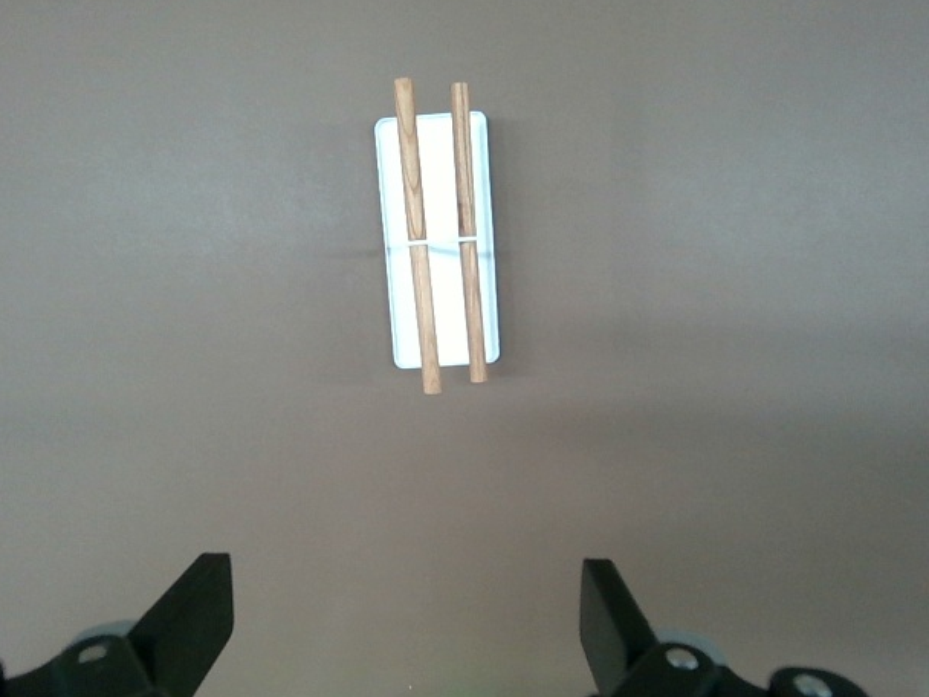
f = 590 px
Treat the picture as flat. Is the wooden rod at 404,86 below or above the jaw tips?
above
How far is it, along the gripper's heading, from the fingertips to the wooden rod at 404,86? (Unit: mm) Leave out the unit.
295
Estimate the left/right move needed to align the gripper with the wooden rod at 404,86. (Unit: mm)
20 left
